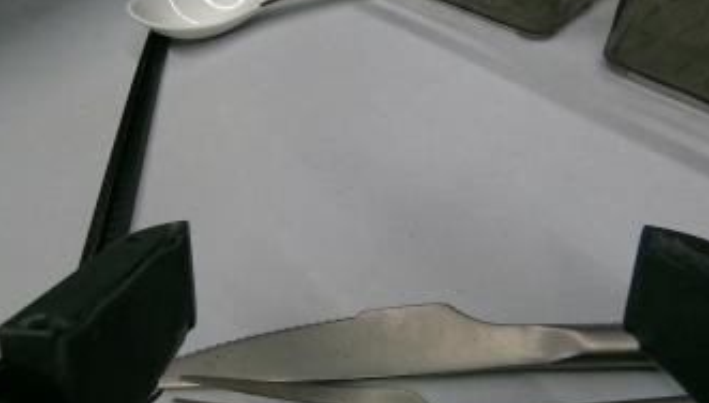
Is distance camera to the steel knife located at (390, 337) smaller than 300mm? yes
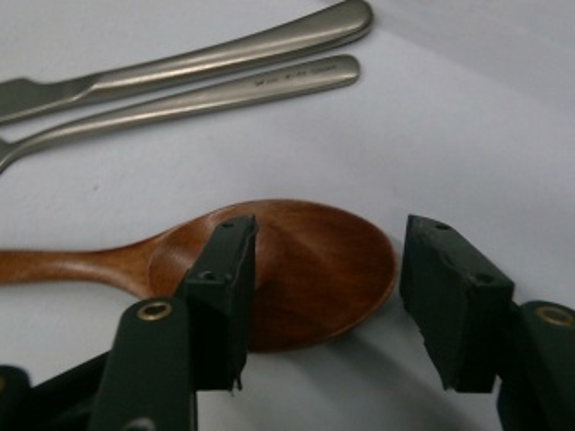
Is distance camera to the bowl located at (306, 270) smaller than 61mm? no
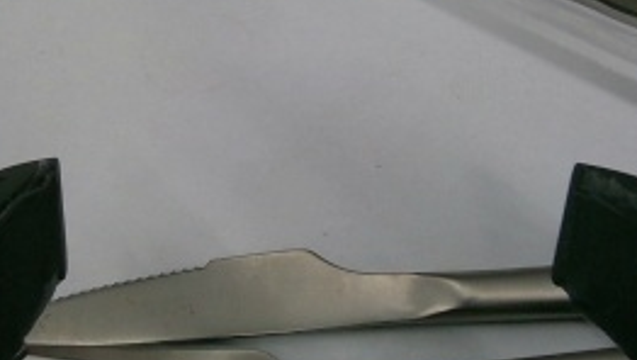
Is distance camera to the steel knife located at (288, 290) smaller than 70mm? no
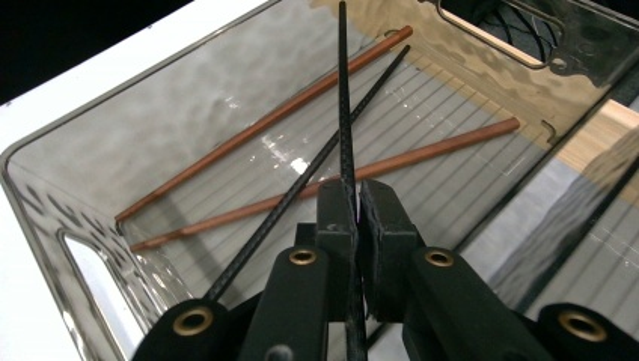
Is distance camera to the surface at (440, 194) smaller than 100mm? no
